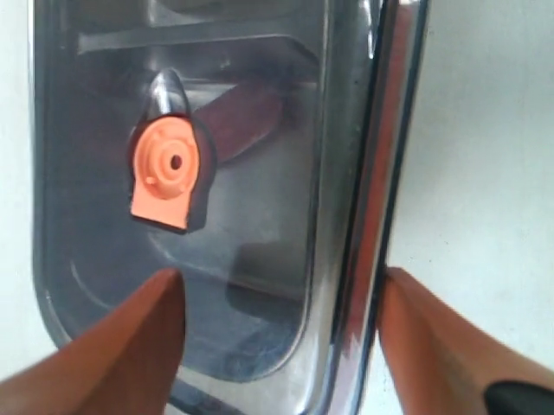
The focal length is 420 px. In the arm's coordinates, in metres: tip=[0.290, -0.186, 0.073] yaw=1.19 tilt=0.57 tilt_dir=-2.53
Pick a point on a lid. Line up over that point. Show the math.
Lid: pixel (260, 228)
Going straight down, the gripper lands at: (364, 250)
Gap right in the picture: about -0.053 m
Gap up in the picture: about 0.006 m
Picture right, in the arm's axes = (cos(yaw), sin(yaw)) = (cos(1.19), sin(1.19)) = (0.372, 0.928)
Picture up, in the arm's axes = (-sin(yaw), cos(yaw)) = (-0.928, 0.372)
Move = gap right * picture right + gap up * picture up = -0.053 * (0.372, 0.928) + 0.006 * (-0.928, 0.372) = (-0.025, -0.047) m
Goal = tip + move = (0.290, -0.186) + (-0.025, -0.047) = (0.265, -0.233) m
Distance to move = sqrt((-0.025)^2 + (-0.047)^2) = 0.053 m
Lined up before moving (within 0.02 m)? 0.053 >= 0.02, so no
